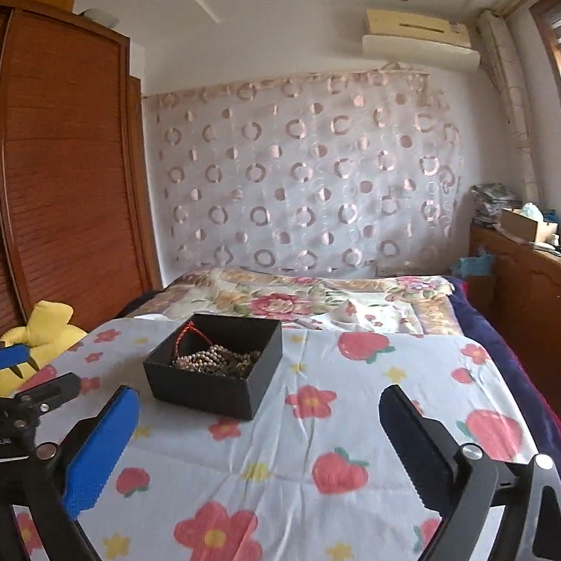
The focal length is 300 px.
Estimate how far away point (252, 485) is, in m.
0.22
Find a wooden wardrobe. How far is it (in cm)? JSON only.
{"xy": [61, 225], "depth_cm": 88.0}
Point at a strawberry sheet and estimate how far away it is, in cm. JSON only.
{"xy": [297, 506], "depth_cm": 19.5}
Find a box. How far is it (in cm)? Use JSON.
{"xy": [232, 397], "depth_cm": 28.3}
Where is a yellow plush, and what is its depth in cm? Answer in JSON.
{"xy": [47, 332], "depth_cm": 64.2}
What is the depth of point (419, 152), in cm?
162.4
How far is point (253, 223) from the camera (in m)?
2.14
